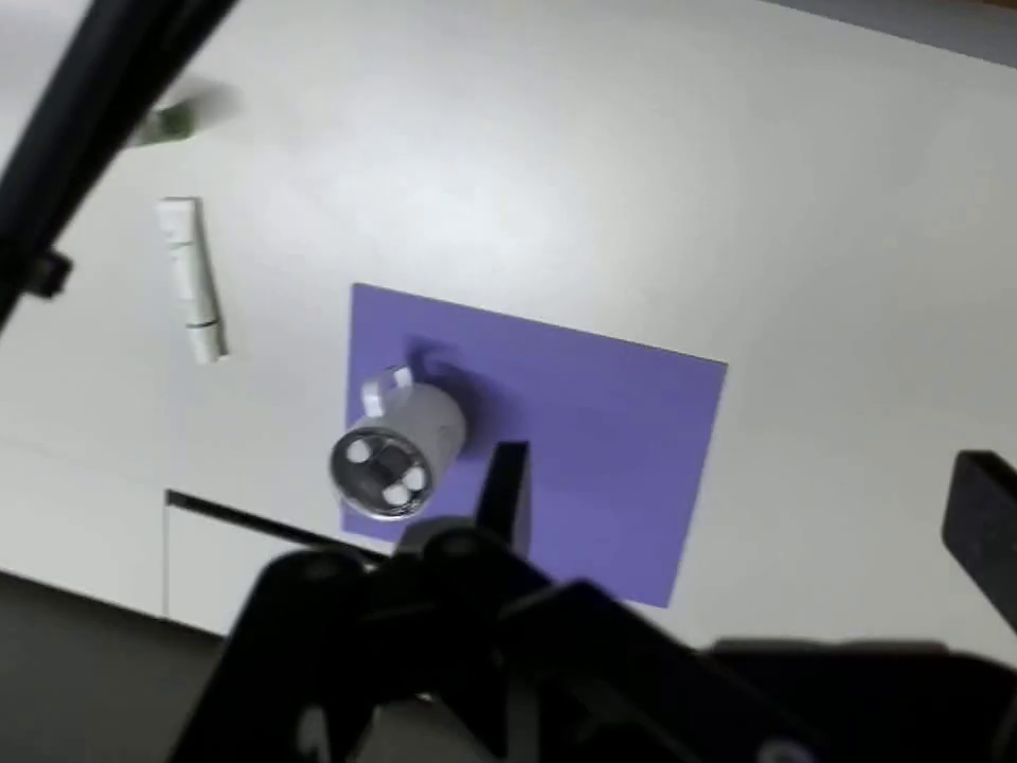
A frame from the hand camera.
Query: Knock the white tube into the handle: which way does the handle go on camera, left or right?
(A) left (B) right
Result: B
Query: On a slide of this picture viewed from its printed side, which way from the white tube is the handle, left or right?
(A) left (B) right
Result: B
